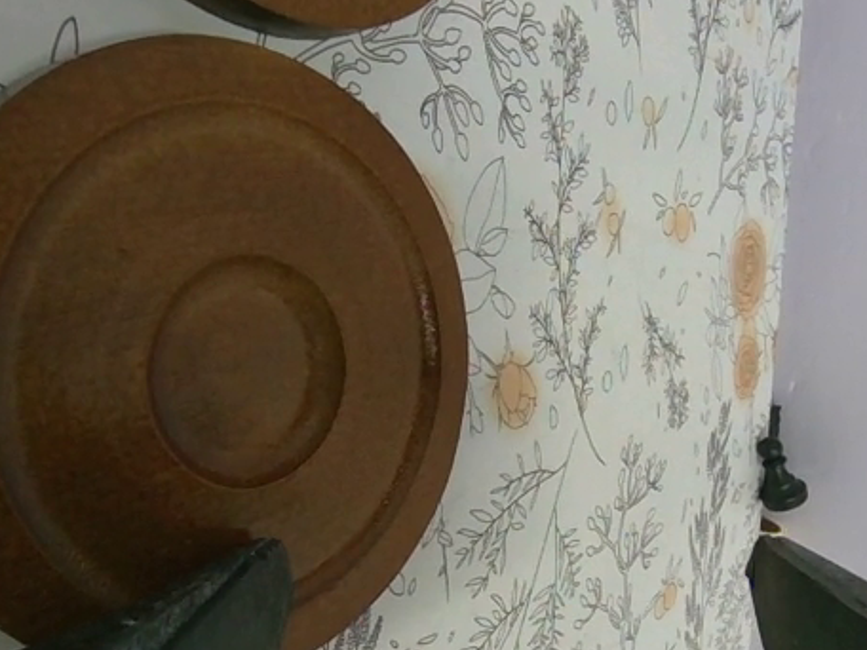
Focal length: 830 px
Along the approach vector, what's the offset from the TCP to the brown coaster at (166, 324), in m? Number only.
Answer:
0.018
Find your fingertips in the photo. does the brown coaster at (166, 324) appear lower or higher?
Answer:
higher
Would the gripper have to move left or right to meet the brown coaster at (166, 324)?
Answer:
left
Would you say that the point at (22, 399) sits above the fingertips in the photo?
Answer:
yes
